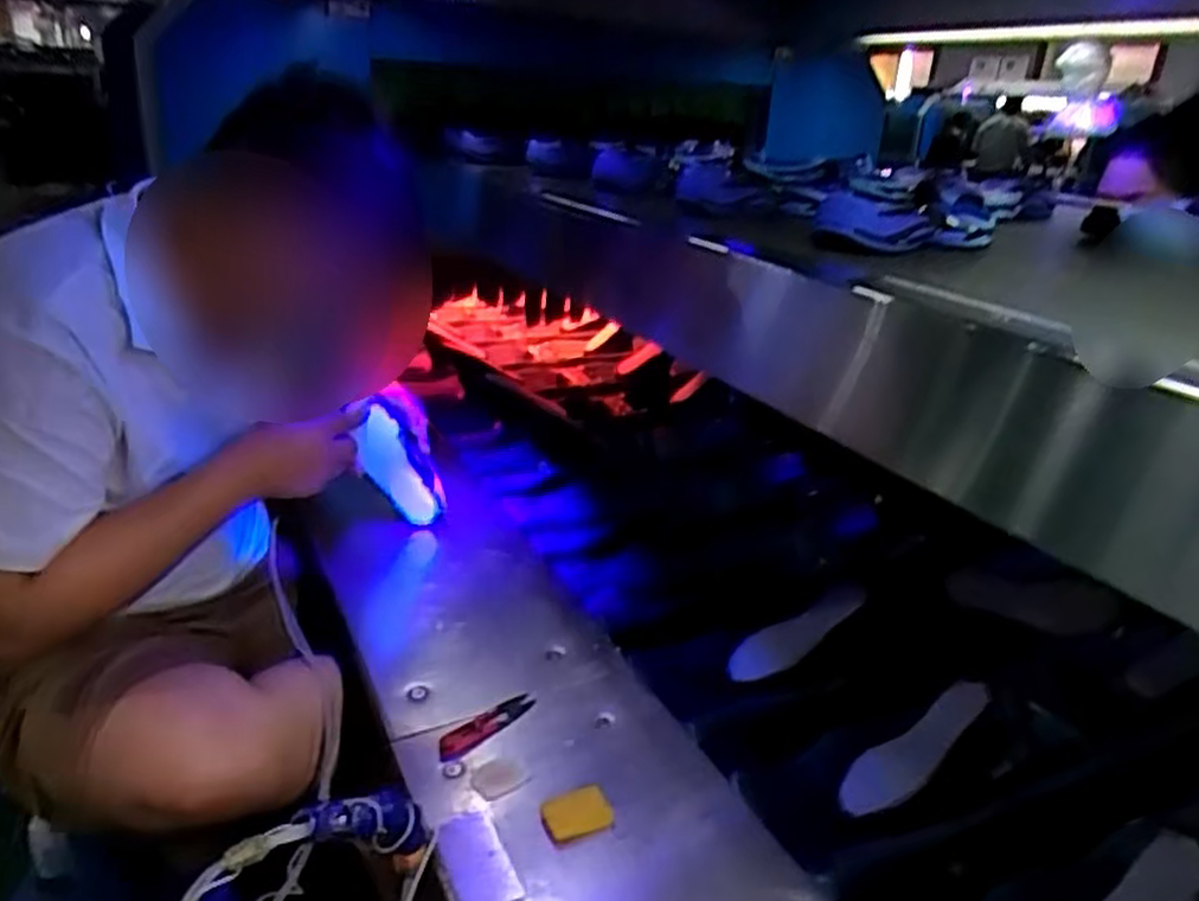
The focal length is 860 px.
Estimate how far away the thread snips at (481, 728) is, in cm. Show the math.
Edge pixels: (439, 754), (532, 696)
Actual span ≈ 9.8 cm
Span in pixels = √((532 - 439)² + (754 - 696)²) = 110 px
Depth = focal length × actual span / span in pixels = 860 × 9.8 / 110 = 76.6 cm
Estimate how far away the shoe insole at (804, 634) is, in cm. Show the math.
Edge pixels: (726, 672), (865, 598)
Actual span ≈ 17.2 cm
Span in pixels = √((865 - 726)² + (672 - 598)²) = 157 px
Depth = focal length × actual span / span in pixels = 860 × 17.2 / 157 = 94.2 cm
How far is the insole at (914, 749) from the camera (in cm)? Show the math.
Edge pixels: (840, 808), (989, 696)
Actual span ≈ 16.9 cm
Span in pixels = √((989 - 840)² + (808 - 696)²) = 186 px
Depth = focal length × actual span / span in pixels = 860 × 16.9 / 186 = 78.1 cm
